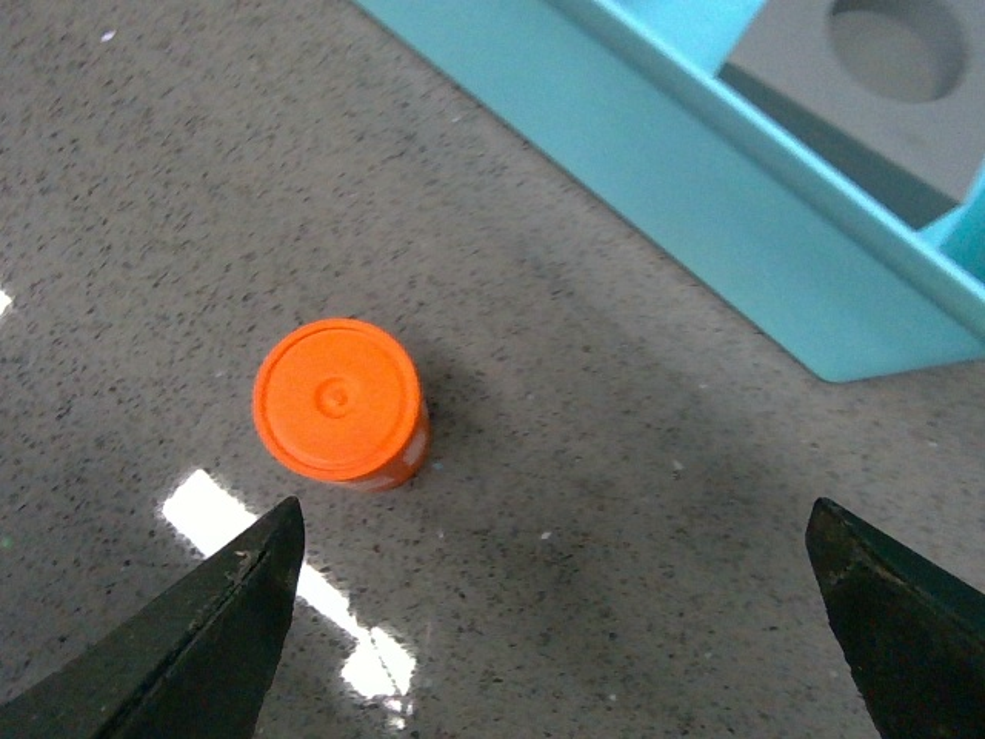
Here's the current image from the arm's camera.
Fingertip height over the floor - 141 mm
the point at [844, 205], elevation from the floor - 95 mm
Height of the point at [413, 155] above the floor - 0 mm
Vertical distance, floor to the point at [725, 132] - 88 mm
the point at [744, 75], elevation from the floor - 79 mm
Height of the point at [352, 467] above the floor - 78 mm
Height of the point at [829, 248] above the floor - 76 mm
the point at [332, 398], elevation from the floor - 78 mm
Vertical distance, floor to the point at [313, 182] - 0 mm
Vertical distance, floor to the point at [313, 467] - 78 mm
